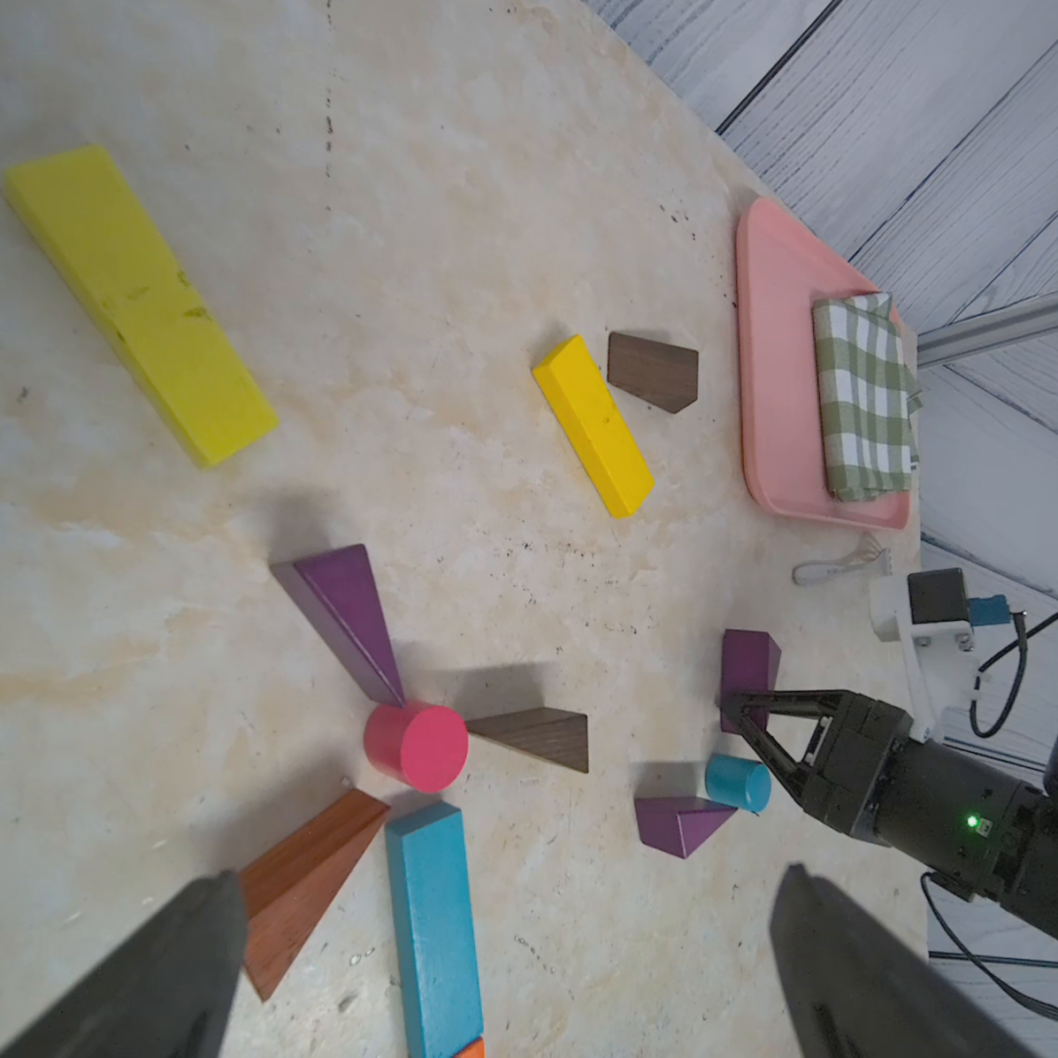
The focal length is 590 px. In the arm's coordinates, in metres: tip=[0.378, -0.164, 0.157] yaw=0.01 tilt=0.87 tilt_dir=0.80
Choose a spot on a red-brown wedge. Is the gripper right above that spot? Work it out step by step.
Red-brown wedge: at (319, 868)
Where the gripper would land: (225, 753)
Gap right in the image: about 0.023 m
Gap up in the image: about -0.033 m
Image right, in the arm's axes = (cos(yaw), sin(yaw)) = (cos(0.01), sin(0.01)) = (1.000, 0.010)
Image up, in the arm's axes = (-sin(yaw), cos(yaw)) = (-0.010, 1.000)
Move = gap right * image right + gap up * image up = 0.023 * (1.000, 0.010) + (-0.033) * (-0.010, 1.000) = (0.023, -0.033) m
Target = tip + move = (0.378, -0.164) + (0.023, -0.033) = (0.401, -0.197) m
Length of the move = sqrt(0.023^2 + (-0.033)^2) = 0.040 m
Lined up (within 0.02 m)? 0.040 >= 0.02, so no
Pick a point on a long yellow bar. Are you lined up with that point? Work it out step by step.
Long yellow bar: at (143, 304)
Where the gripper would land: (225, 753)
Gap right in the image: about -0.035 m
Gap up in the image: about 0.132 m
Image right, in the arm's axes = (cos(yaw), sin(yaw)) = (cos(0.01), sin(0.01)) = (1.000, 0.010)
Image up, in the arm's axes = (-sin(yaw), cos(yaw)) = (-0.010, 1.000)
Move = gap right * image right + gap up * image up = -0.035 * (1.000, 0.010) + 0.132 * (-0.010, 1.000) = (-0.036, 0.132) m
Target = tip + move = (0.378, -0.164) + (-0.036, 0.132) = (0.342, -0.032) m
Length of the move = sqrt((-0.036)^2 + 0.132^2) = 0.137 m
Lined up (within 0.02 m)? 0.137 >= 0.02, so no
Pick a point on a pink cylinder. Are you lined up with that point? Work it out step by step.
Pink cylinder: at (419, 744)
Where the gripper would land: (225, 753)
Gap right in the image: about 0.059 m
Gap up in the image: about 0.000 m
Image right, in the arm's axes = (cos(yaw), sin(yaw)) = (cos(0.01), sin(0.01)) = (1.000, 0.010)
Image up, in the arm's axes = (-sin(yaw), cos(yaw)) = (-0.010, 1.000)
Move = gap right * image right + gap up * image up = 0.059 * (1.000, 0.010) + 0.000 * (-0.010, 1.000) = (0.059, 0.001) m
Target = tip + move = (0.378, -0.164) + (0.059, 0.001) = (0.437, -0.163) m
Length of the move = sqrt(0.059^2 + 0.001^2) = 0.059 m
Lined up (within 0.02 m)? 0.059 >= 0.02, so no
